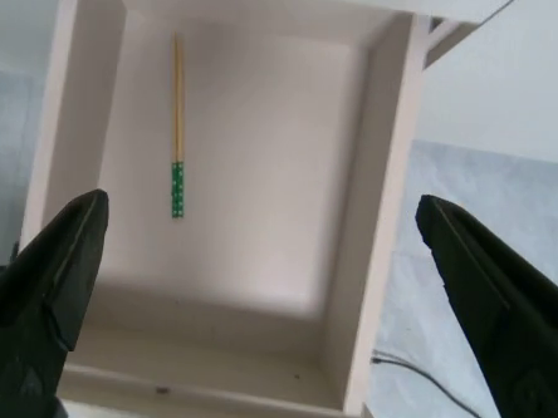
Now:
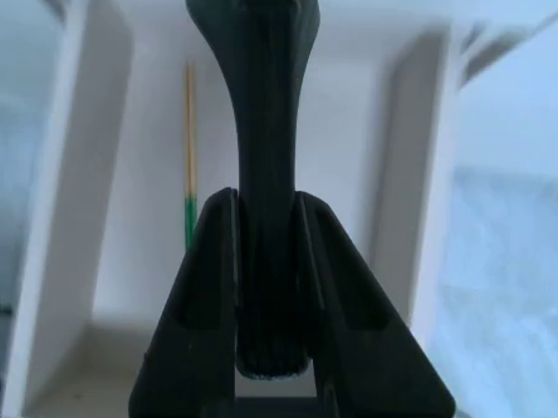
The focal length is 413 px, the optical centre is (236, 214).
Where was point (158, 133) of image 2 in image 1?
[147, 101]
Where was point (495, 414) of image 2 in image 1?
[457, 374]
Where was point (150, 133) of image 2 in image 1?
[139, 101]
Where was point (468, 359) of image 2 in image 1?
[435, 324]
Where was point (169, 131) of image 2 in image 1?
[157, 99]
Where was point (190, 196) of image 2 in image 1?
[177, 162]
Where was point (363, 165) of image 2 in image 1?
[339, 137]
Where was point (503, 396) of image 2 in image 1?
[465, 358]
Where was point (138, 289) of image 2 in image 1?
[127, 248]
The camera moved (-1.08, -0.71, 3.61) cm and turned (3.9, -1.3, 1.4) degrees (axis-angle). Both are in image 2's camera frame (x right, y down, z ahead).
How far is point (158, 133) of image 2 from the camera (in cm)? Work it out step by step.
Same point in image 1: (147, 101)
Lens distortion: small
Without the rotation = (147, 101) rotated by (-3.9, 1.3, -1.4) degrees = (156, 133)
Parallax in x = 156 - 158 = -2 px, too small to triangulate
Depth by eye ~ 50.6 cm
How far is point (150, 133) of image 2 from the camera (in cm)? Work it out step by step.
Same point in image 1: (139, 101)
Lens distortion: small
Without the rotation = (139, 101) rotated by (-3.9, 1.3, -1.4) degrees = (148, 133)
Parallax in x = 148 - 150 = -2 px, too small to triangulate
Depth by eye ~ 50.4 cm
